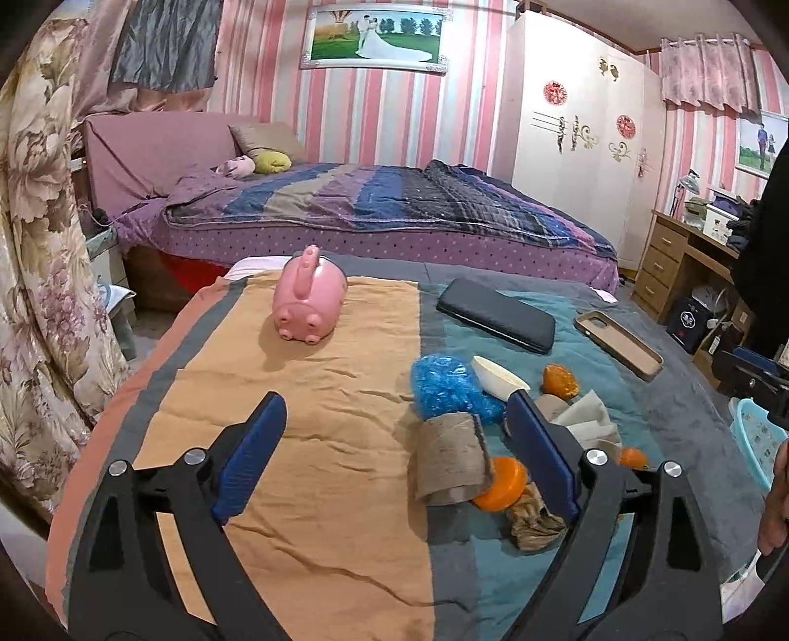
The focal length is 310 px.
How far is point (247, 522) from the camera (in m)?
0.137
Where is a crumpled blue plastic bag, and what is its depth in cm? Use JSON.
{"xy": [447, 387], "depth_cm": 22.0}
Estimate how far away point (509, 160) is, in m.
2.093
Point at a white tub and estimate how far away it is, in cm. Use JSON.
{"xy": [498, 377], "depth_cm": 23.8}
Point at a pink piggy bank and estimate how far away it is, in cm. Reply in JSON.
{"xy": [308, 301], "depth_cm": 28.4}
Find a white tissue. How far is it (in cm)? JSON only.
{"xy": [587, 419], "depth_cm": 19.7}
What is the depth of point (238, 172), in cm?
138.8
